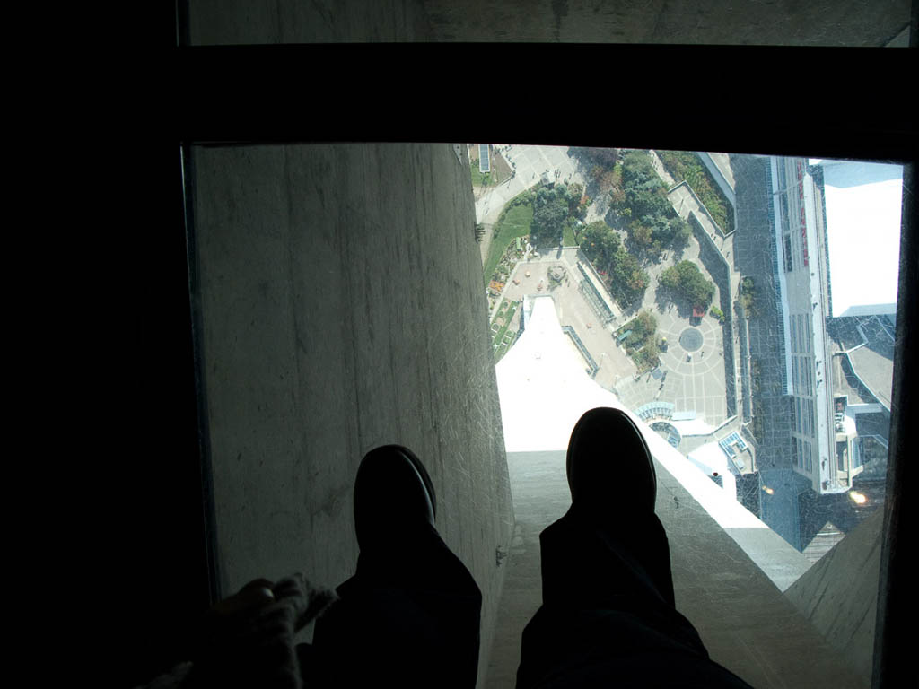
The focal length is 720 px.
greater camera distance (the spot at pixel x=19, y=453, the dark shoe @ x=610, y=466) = The dark shoe @ x=610, y=466
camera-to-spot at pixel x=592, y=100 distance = 43.6 centimetres
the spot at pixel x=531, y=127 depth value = 44.6 centimetres
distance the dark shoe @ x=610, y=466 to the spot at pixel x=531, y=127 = 55.4 centimetres
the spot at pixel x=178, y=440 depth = 47.3 centimetres
